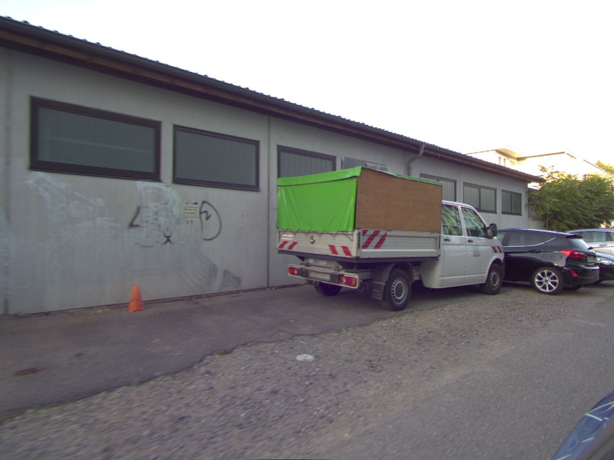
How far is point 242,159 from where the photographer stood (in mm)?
7701

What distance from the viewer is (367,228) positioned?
5281mm

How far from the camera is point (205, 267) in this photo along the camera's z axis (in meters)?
7.11

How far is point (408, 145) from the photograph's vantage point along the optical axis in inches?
448

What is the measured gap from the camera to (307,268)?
6568 mm

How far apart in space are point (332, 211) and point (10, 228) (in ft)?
15.0

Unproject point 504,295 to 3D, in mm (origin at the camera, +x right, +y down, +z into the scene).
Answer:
(4072, 1304, 8080)

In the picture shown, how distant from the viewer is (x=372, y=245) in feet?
18.7

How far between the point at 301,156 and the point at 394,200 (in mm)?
3423

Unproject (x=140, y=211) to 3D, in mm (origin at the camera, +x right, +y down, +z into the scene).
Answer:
(-2797, -297, 6275)

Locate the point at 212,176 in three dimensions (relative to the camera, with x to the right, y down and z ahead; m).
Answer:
(-1.80, -0.99, 7.20)

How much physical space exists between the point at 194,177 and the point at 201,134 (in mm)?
803

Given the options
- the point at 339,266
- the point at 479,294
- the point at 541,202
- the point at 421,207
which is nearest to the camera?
the point at 339,266

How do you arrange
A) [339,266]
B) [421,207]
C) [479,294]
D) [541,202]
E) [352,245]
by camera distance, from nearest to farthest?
[352,245]
[339,266]
[421,207]
[479,294]
[541,202]

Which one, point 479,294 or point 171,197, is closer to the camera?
point 171,197

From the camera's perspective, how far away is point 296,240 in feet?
21.7

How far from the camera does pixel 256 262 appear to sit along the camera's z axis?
7917 mm

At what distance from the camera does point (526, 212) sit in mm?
18467

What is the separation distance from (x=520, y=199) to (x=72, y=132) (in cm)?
1847

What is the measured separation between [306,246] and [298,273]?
0.68 meters

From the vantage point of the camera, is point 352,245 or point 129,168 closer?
point 352,245

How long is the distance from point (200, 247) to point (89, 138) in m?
2.54

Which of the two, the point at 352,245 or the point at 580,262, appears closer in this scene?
the point at 352,245
